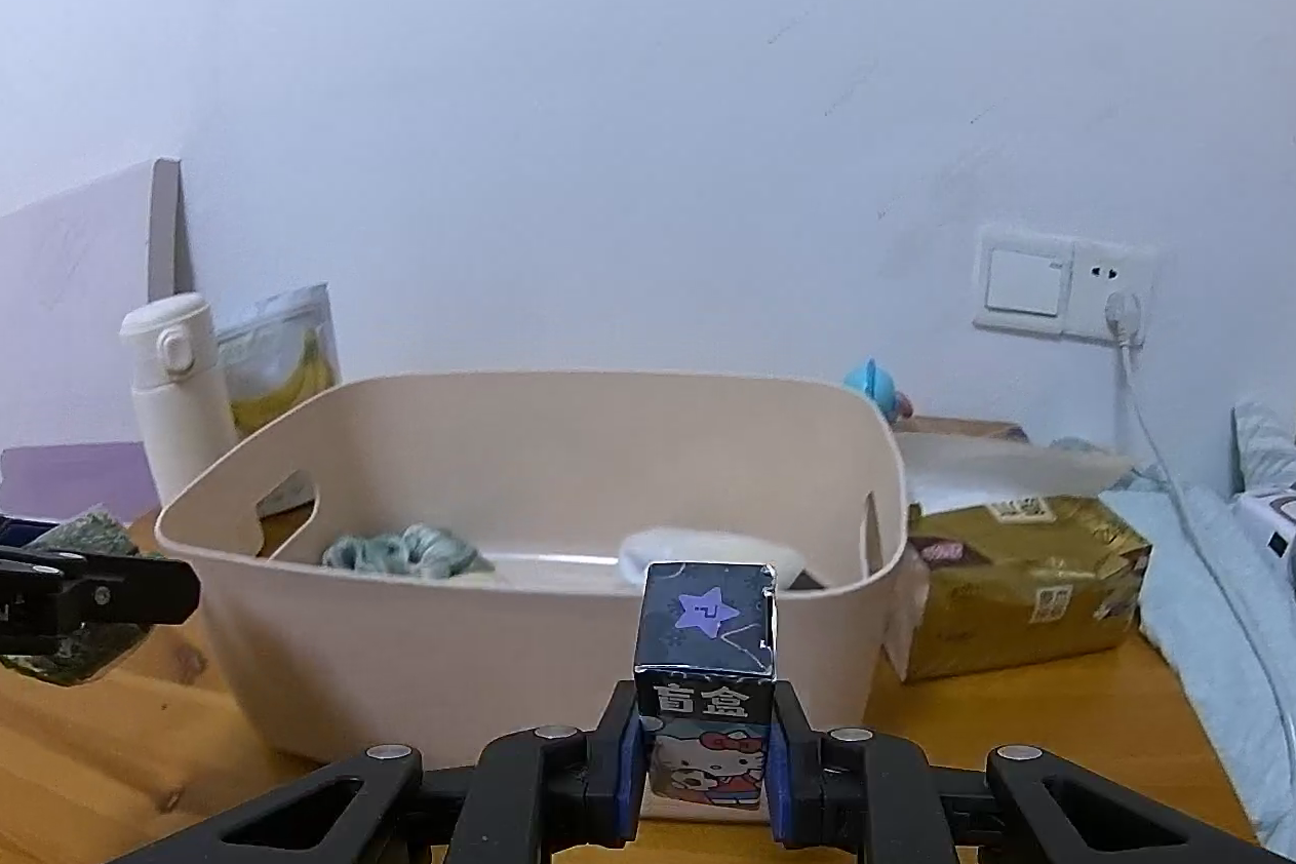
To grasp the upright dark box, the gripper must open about 0.8 inches.
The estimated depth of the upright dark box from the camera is 4.4 inches.
